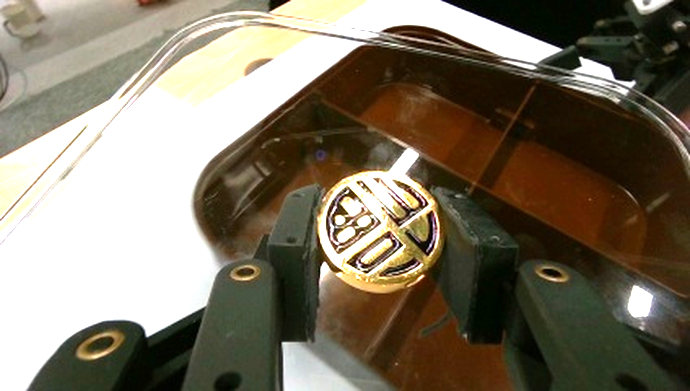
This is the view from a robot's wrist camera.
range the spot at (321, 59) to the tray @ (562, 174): 25cm.
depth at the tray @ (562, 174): 29cm.
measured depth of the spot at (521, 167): 29cm.
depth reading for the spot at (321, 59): 37cm.
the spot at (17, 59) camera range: 105cm.
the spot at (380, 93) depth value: 33cm.
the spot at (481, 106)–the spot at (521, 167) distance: 7cm.
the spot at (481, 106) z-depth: 32cm.
